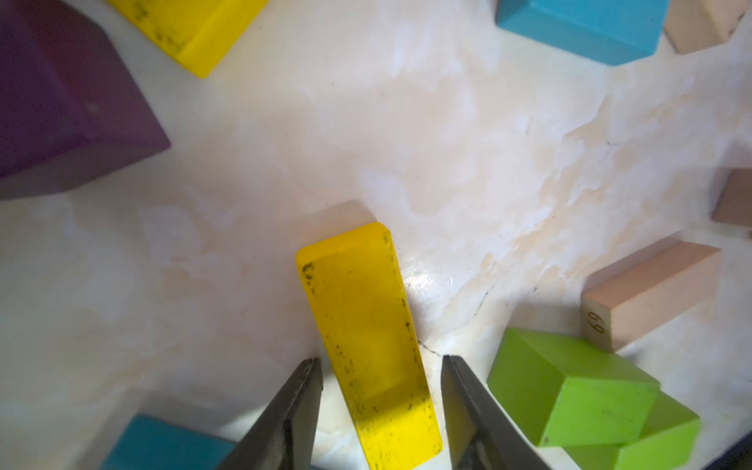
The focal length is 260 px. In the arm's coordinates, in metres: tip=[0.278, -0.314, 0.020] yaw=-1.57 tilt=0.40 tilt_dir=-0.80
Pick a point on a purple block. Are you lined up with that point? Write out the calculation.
Purple block: at (79, 124)
Spot straight below the gripper: (379, 373)
Offset right in the picture: about -0.058 m
Offset up in the picture: about 0.075 m
Picture right, in the arm's axes = (cos(yaw), sin(yaw)) = (cos(-1.57), sin(-1.57)) = (0.001, -1.000)
Picture up, in the arm's axes = (-sin(yaw), cos(yaw)) = (1.000, 0.001)
Move = offset right * picture right + offset up * picture up = -0.058 * (0.001, -1.000) + 0.075 * (1.000, 0.001) = (0.075, 0.058) m
Target = tip + move = (0.278, -0.314) + (0.075, 0.058) = (0.353, -0.256) m
Length of the move = sqrt(0.075^2 + 0.058^2) = 0.095 m
Lined up (within 0.02 m)? 0.095 >= 0.02, so no
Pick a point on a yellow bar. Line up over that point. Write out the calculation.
Yellow bar: at (348, 268)
Spot straight below the gripper: (379, 373)
Offset right in the picture: about -0.012 m
Offset up in the picture: about 0.041 m
Picture right, in the arm's axes = (cos(yaw), sin(yaw)) = (cos(-1.57), sin(-1.57)) = (0.001, -1.000)
Picture up, in the arm's axes = (-sin(yaw), cos(yaw)) = (1.000, 0.001)
Move = offset right * picture right + offset up * picture up = -0.012 * (0.001, -1.000) + 0.041 * (1.000, 0.001) = (0.041, 0.012) m
Target = tip + move = (0.278, -0.314) + (0.041, 0.012) = (0.319, -0.302) m
Length of the move = sqrt(0.041^2 + 0.012^2) = 0.043 m
Lined up already (within 0.02 m)? 0.043 >= 0.02, so no
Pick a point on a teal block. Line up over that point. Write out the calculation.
Teal block: at (609, 31)
Spot straight below the gripper: (379, 373)
Offset right in the picture: about 0.077 m
Offset up in the picture: about 0.109 m
Picture right, in the arm's axes = (cos(yaw), sin(yaw)) = (cos(-1.57), sin(-1.57)) = (0.001, -1.000)
Picture up, in the arm's axes = (-sin(yaw), cos(yaw)) = (1.000, 0.001)
Move = offset right * picture right + offset up * picture up = 0.077 * (0.001, -1.000) + 0.109 * (1.000, 0.001) = (0.109, -0.077) m
Target = tip + move = (0.278, -0.314) + (0.109, -0.077) = (0.387, -0.391) m
Length of the move = sqrt(0.109^2 + (-0.077)^2) = 0.133 m
Lined up already (within 0.02 m)? 0.133 >= 0.02, so no
